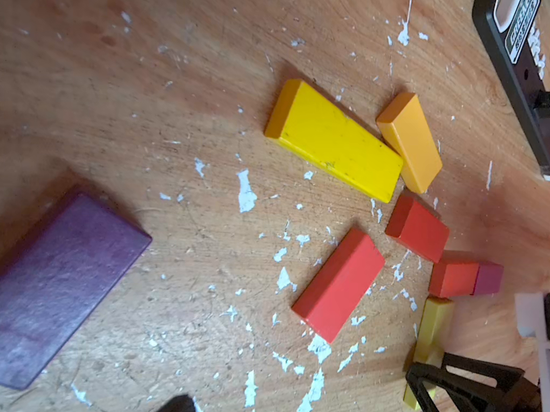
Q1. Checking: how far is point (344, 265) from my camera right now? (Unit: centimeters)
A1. It's roughly 21.4 centimetres from the lens.

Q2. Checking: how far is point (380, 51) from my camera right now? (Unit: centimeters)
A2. It's roughly 21.4 centimetres from the lens.

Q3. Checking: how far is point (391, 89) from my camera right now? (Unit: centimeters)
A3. It's roughly 22.4 centimetres from the lens.

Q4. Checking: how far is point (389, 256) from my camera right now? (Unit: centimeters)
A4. It's roughly 25.6 centimetres from the lens.

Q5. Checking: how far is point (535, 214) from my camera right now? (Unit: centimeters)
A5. It's roughly 39.7 centimetres from the lens.

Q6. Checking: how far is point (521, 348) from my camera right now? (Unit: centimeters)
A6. It's roughly 46.0 centimetres from the lens.

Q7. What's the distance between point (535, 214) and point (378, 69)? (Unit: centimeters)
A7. They're about 33.4 centimetres apart.

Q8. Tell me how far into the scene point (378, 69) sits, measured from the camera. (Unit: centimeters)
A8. 21.6 centimetres.

